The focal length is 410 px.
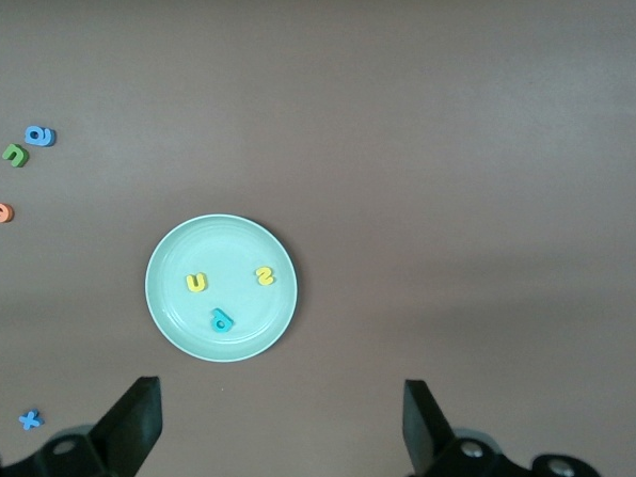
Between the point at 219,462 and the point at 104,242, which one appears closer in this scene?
the point at 104,242

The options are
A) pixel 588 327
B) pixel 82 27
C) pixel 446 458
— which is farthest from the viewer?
pixel 588 327

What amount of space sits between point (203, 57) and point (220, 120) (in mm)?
81

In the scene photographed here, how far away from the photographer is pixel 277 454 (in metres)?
0.594

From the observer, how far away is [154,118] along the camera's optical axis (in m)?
0.533

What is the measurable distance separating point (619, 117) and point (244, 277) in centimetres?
53.2

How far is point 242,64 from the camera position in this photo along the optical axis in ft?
1.721

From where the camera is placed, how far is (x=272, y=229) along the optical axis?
0.552m

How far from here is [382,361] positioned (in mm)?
575

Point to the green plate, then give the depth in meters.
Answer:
(183, 312), 0.561 meters

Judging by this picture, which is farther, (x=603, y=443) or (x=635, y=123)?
(x=603, y=443)

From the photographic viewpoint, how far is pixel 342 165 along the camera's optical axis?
542 mm

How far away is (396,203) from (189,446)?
0.456m

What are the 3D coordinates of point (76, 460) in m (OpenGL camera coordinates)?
(-0.060, -0.055, -0.100)

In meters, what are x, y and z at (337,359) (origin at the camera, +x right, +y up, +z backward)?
(0.027, -0.168, -0.575)

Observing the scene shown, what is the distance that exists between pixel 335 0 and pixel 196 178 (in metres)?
0.287

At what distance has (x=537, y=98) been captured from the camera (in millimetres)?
531

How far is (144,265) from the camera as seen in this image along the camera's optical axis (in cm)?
55.9
